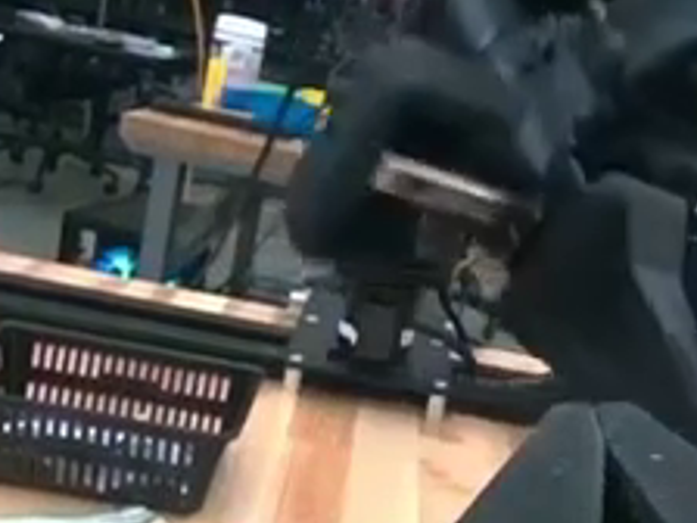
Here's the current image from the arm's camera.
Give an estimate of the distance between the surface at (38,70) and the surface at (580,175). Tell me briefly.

Roughly 412.1 centimeters in a straight line.

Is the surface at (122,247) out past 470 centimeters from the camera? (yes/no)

no

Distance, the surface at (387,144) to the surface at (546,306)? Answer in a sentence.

I get 5.9 centimeters.

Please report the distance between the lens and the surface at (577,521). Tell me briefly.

About 7.4 centimeters from the camera.

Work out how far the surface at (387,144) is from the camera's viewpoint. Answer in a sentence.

I'd say 24.4 centimeters.

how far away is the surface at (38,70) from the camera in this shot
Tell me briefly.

Looks like 412.1 centimeters.

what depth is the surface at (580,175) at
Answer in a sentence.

That's 25.3 centimeters.

